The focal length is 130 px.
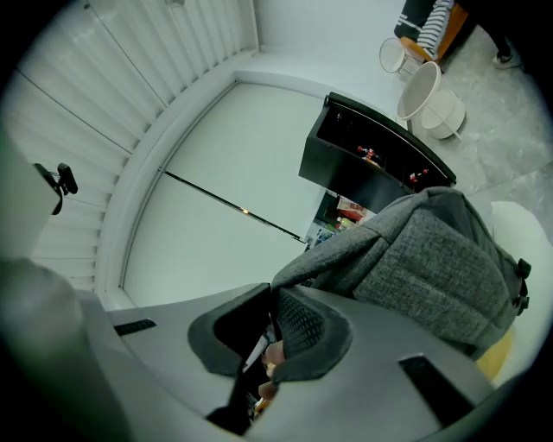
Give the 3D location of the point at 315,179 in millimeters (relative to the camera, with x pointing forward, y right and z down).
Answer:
(819, 271, -253)

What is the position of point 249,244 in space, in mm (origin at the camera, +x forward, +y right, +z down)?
(1055, -211, 220)

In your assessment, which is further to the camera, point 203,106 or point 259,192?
point 203,106

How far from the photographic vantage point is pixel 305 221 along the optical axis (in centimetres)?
106.6

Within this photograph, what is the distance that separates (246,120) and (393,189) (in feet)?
5.10

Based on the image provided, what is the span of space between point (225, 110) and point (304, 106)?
1.00 metres

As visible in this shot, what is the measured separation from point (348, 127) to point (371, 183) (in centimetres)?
39.4

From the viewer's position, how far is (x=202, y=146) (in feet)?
4.12

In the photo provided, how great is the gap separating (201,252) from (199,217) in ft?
1.05

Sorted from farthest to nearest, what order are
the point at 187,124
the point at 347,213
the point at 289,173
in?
the point at 187,124 > the point at 289,173 > the point at 347,213

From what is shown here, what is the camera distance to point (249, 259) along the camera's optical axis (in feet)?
3.40

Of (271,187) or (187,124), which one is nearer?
(271,187)

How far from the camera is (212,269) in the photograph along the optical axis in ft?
3.38

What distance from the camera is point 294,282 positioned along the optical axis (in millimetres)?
102

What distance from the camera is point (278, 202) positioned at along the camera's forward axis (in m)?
1.10

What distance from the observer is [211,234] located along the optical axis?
42.64 inches

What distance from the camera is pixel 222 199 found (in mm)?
1135
